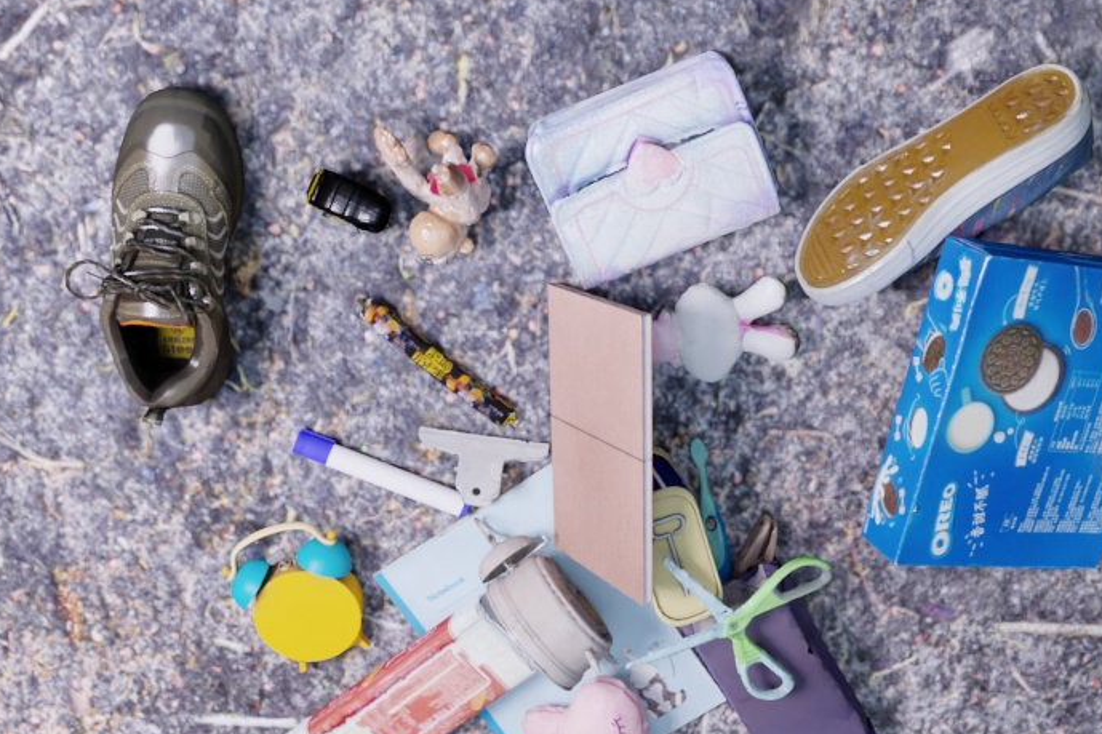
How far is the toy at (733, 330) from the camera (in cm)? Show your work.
Edge pixels: (652, 335), (795, 335)
Physical size: about 10.7 cm
Size in the image = 795 - 652 = 143 px
Focal length: about 1470 px
Depth = focal length * physical size / size in the image = 1470 * 10.7 / 143 = 110.0 cm
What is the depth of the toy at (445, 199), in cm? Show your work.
Edge pixels: (434, 131), (434, 263)
Physical size: about 9.5 cm
Size in the image = 263 - 131 = 132 px
Depth = focal length * physical size / size in the image = 1470 * 9.5 / 132 = 105.8 cm
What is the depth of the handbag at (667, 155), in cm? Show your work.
Edge pixels: (548, 210), (756, 128)
Physical size: about 15.9 cm
Size in the image = sqrt((756 - 548)^2 + (210 - 128)^2) = 224 px
Depth = focal length * physical size / size in the image = 1470 * 15.9 / 224 = 104.3 cm
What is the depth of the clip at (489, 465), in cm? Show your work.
Edge pixels: (418, 437), (548, 456)
Physical size: about 10.0 cm
Size in the image = sqrt((548 - 418)^2 + (456 - 437)^2) = 131 px
Depth = focal length * physical size / size in the image = 1470 * 10.0 / 131 = 112.2 cm
